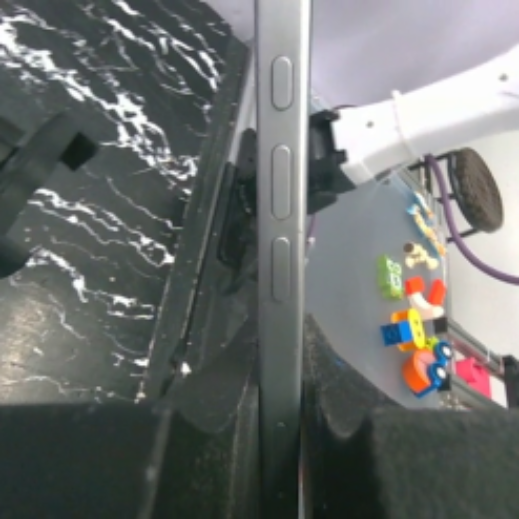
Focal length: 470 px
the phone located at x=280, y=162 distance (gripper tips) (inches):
3.0
